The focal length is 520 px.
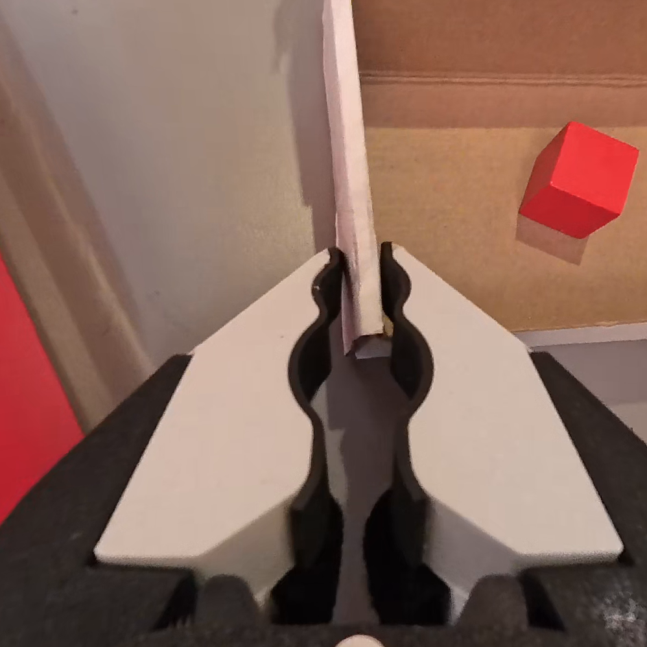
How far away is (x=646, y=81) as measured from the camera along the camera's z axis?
0.609 ft

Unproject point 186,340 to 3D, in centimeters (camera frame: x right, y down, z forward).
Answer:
(-4.3, 0.4, 17.2)

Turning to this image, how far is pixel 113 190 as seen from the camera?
7.03 inches

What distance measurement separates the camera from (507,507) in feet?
0.224

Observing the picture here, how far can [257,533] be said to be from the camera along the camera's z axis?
68 millimetres

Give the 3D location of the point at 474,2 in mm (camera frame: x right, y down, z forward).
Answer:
(46, -98, 150)

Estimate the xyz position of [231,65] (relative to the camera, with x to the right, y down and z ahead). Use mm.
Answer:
(-32, -93, 188)

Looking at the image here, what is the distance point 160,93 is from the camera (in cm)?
18.5

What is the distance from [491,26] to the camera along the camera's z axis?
0.160m

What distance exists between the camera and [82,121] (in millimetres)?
182

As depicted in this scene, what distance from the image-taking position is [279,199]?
180mm

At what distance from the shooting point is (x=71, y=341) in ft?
0.558
